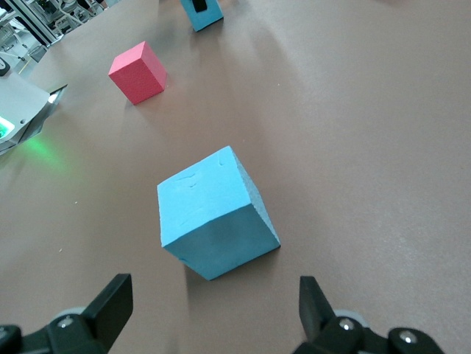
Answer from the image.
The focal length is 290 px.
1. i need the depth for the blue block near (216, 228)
Roughly 7.0 in
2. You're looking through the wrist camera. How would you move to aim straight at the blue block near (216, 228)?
Left by 0.1 in, up by 1.1 in
